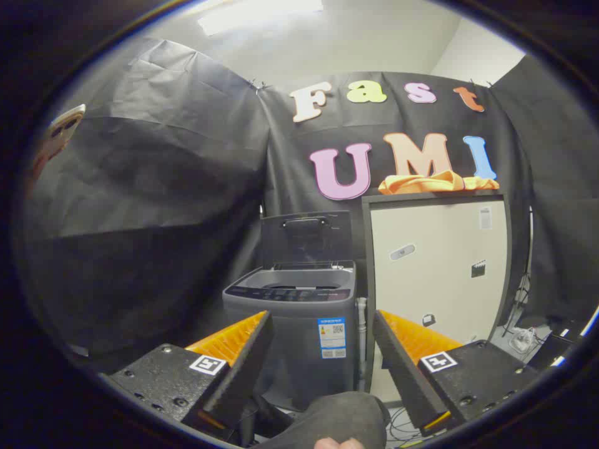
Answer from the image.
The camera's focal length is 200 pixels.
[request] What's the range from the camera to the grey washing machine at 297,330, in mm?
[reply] 463
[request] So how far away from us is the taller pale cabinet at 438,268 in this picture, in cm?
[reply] 34.8
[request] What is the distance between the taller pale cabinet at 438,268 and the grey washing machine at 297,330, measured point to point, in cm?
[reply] 38.4
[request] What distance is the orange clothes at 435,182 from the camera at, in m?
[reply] 0.343
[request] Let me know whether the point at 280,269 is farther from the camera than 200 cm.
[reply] no
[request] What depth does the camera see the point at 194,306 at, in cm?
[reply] 55.9
